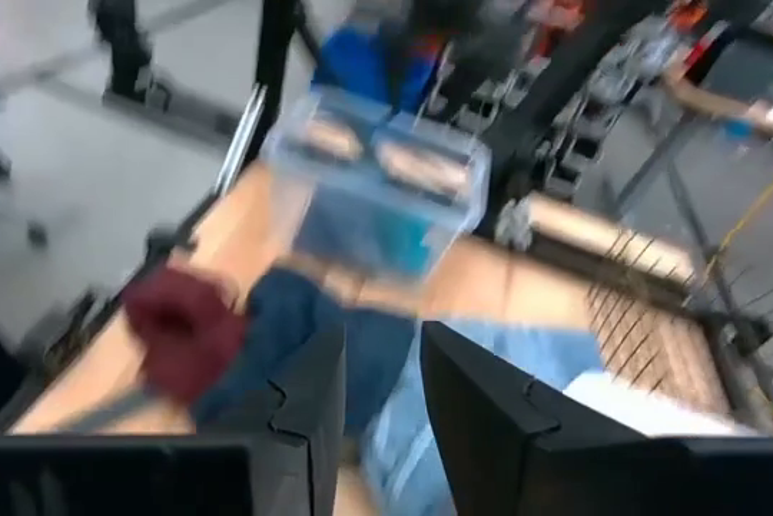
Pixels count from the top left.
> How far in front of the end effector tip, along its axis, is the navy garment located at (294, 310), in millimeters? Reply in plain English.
The along-axis distance from the fingertips to the navy garment located at (294, 310) works out to 323 millimeters.
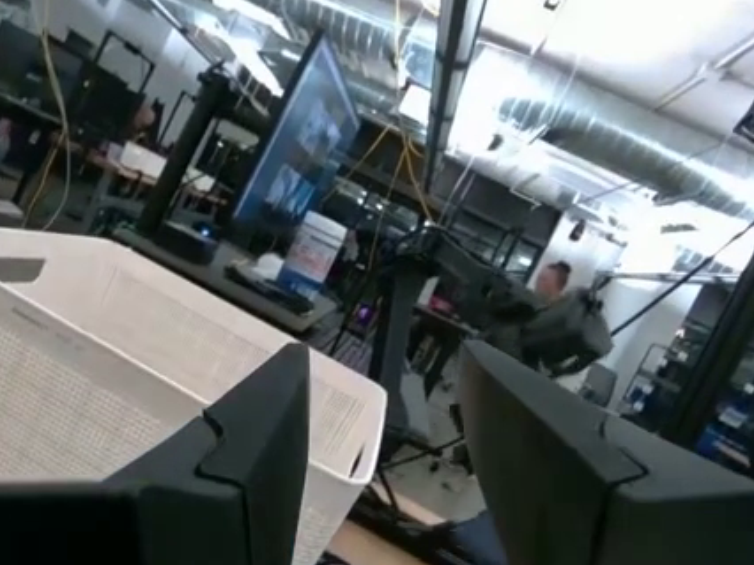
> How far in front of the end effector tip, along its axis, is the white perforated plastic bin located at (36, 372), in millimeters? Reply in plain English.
The along-axis distance from the fingertips to the white perforated plastic bin located at (36, 372) works out to 223 millimeters.
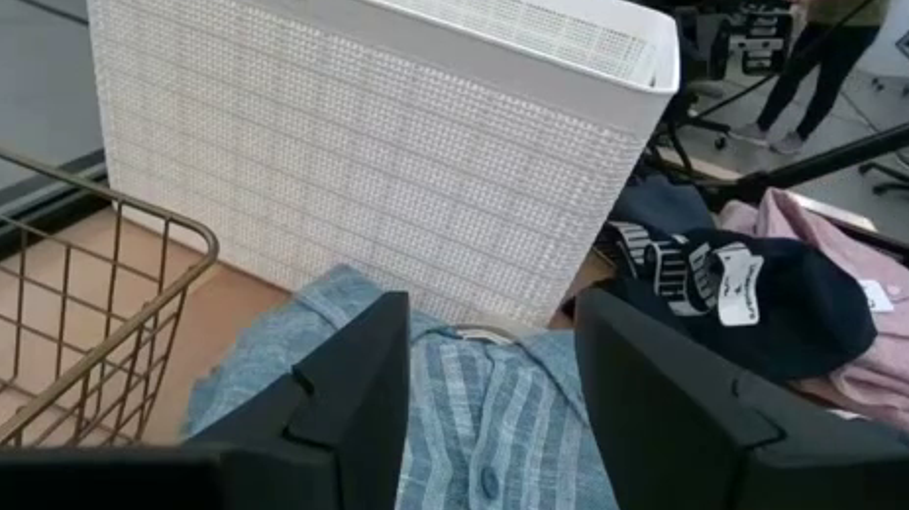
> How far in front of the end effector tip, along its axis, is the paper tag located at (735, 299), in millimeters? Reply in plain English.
The along-axis distance from the fingertips to the paper tag located at (735, 299) works out to 339 millimeters.
